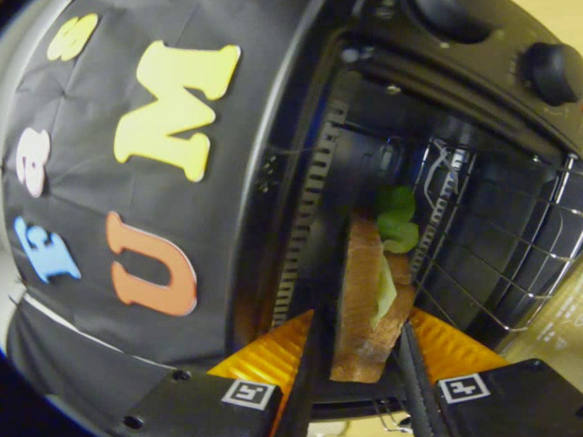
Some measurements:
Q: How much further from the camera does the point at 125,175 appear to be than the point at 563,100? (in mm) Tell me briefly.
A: Looks like 586 mm.
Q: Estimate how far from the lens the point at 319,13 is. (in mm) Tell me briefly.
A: Depth: 63 mm.
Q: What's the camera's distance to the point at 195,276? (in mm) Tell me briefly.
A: Close to 676 mm.
